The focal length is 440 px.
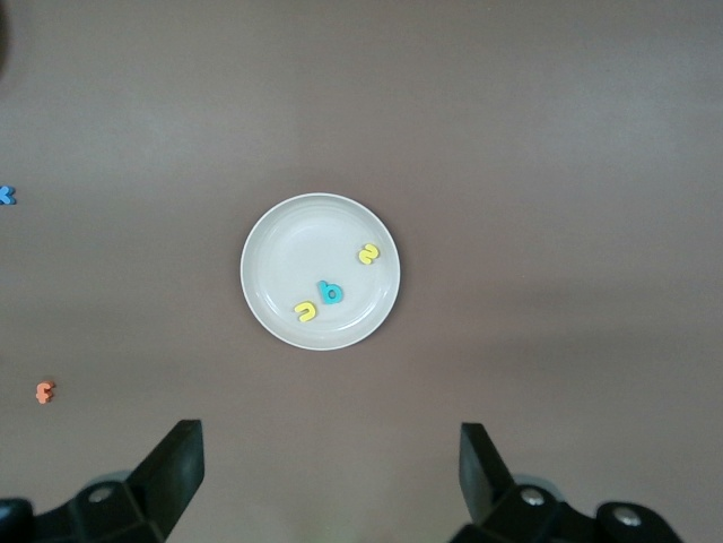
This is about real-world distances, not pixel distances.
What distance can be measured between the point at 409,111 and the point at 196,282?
0.348 m

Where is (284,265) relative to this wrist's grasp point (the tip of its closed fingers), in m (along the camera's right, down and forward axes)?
(-0.092, -0.070, 0.396)

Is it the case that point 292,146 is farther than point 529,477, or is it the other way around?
point 529,477

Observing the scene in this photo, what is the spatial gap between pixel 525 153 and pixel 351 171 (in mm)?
215

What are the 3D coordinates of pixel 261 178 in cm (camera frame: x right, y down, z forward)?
(-12.8, -11.9, 54.6)

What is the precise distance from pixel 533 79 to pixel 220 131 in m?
0.384

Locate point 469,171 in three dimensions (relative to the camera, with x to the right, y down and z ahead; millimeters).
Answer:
(130, -126, 541)

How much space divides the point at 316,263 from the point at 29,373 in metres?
0.432

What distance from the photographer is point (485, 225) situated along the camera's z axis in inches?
21.73

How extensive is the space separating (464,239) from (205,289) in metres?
0.343

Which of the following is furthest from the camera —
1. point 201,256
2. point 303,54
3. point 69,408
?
point 69,408

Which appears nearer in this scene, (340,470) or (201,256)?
(201,256)

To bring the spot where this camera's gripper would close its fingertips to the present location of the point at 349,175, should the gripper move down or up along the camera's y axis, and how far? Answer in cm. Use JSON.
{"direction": "up", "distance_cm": 18.1}

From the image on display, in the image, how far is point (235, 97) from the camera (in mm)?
529

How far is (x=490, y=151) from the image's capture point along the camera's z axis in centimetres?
53.6

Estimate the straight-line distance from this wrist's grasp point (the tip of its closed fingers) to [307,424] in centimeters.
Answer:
47.1

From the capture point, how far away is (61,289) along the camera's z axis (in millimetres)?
576

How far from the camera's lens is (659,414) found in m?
0.592

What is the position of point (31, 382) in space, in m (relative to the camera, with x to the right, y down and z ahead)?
(-0.463, 0.152, 0.601)

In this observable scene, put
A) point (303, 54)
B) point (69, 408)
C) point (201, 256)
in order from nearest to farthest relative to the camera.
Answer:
point (303, 54), point (201, 256), point (69, 408)

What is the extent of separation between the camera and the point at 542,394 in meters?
0.590

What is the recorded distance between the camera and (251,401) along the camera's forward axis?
0.601 meters

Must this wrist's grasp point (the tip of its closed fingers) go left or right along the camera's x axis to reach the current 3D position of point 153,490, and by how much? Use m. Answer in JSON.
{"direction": "left", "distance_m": 0.045}

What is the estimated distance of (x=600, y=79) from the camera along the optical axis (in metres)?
0.519

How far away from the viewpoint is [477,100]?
0.525 meters

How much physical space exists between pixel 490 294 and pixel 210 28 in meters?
0.474

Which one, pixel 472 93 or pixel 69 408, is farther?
pixel 69 408
